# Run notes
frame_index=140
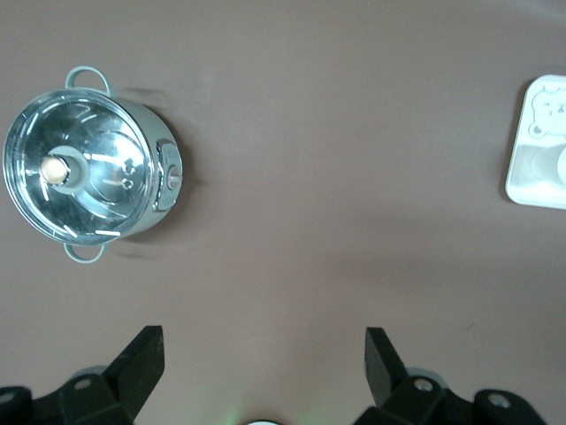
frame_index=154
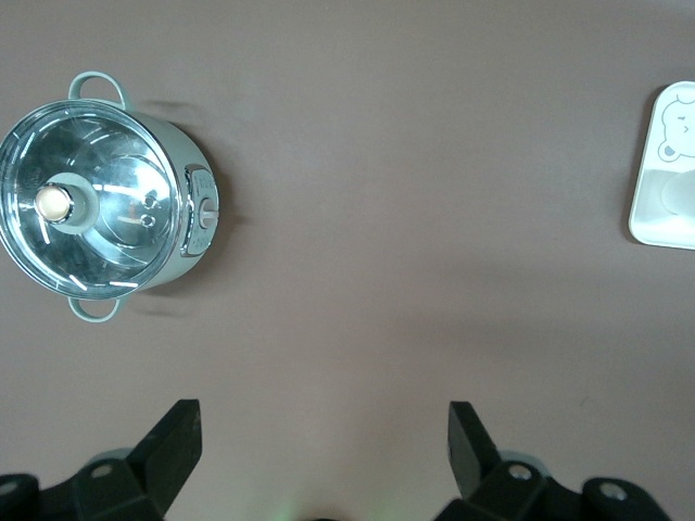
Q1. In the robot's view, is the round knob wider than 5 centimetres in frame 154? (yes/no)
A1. No

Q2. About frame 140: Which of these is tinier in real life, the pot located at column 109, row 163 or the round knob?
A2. The round knob

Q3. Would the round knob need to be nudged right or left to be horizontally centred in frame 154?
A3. Right

